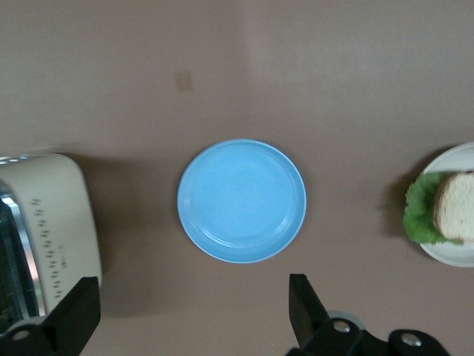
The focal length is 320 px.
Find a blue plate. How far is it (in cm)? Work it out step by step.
Pixel: (241, 200)
Opposite edges: (177, 201), (307, 201)
Apparent size = 307 - 177 = 130 px
Physical size ~ 20.2 cm
Distance = focal length * physical size / apparent size = 320 * 20.2 / 130 = 49.7 cm
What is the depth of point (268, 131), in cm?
50.1
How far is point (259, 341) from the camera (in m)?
0.560
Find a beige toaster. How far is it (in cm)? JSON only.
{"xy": [28, 236], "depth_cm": 34.9}
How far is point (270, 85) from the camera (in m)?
0.489
